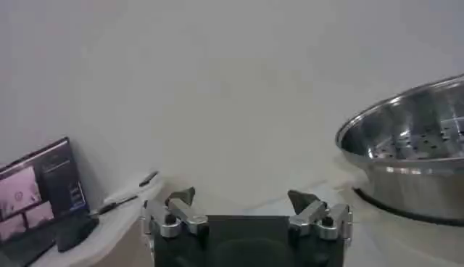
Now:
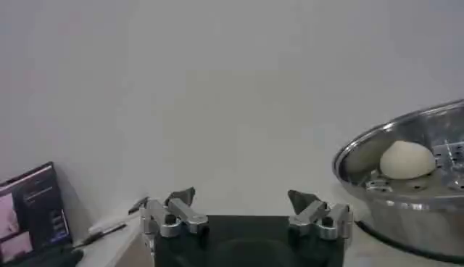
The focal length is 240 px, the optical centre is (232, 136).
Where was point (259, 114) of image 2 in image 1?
[267, 90]
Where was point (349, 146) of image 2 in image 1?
[353, 120]
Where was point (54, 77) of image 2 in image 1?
[64, 53]
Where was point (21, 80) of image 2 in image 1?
[34, 57]
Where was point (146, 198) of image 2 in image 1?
[156, 173]
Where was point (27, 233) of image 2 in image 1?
[48, 202]
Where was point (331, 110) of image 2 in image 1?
[340, 86]
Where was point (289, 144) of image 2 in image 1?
[296, 120]
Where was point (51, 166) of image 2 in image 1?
[67, 141]
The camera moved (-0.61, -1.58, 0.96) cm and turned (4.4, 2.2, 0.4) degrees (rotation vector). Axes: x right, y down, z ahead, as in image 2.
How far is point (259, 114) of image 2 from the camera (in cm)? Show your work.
In image 1: (267, 90)
Lens distortion: small
Corrected for the turn = (267, 90) rotated by (-4.4, -2.2, -0.4) degrees = (257, 109)
Disparity in y = 109 - 114 = -5 px, too small to triangulate
Estimated depth ≈ 68.4 cm
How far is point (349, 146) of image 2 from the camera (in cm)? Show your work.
In image 1: (353, 120)
Lens distortion: small
Corrected for the turn = (353, 120) rotated by (-4.4, -2.2, -0.4) degrees = (341, 138)
Disparity in x = 341 - 349 = -8 px, too small to triangulate
Estimated depth ≈ 43.2 cm
